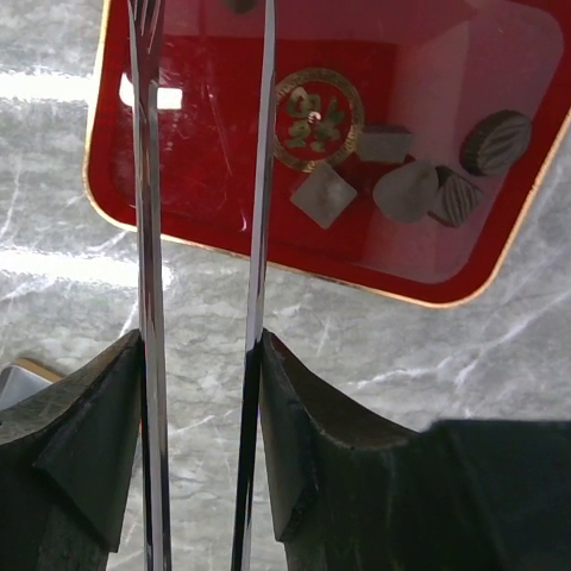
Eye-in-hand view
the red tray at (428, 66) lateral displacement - right: 11.6 cm
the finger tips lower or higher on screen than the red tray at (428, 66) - lower
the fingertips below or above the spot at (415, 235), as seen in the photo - below
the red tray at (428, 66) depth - 24.4 cm
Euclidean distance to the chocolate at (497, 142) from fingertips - 19.8 cm
